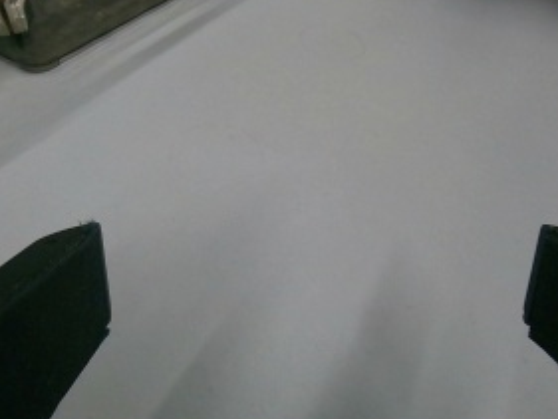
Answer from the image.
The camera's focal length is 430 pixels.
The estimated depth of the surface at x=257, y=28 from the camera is 25 cm.
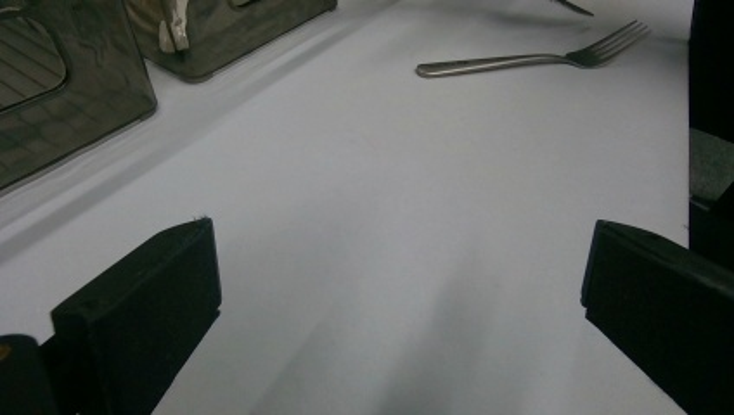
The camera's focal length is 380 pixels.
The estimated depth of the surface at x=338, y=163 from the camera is 19 cm.
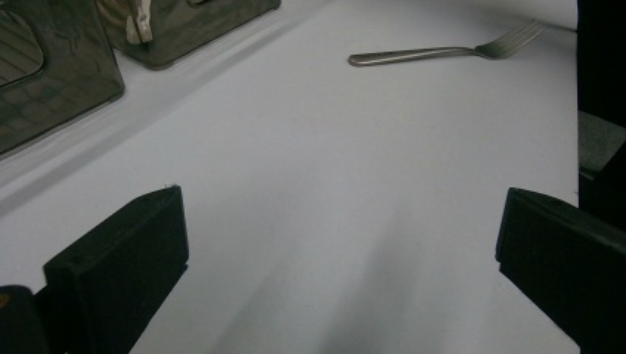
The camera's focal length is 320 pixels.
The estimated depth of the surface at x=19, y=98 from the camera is 15 cm.
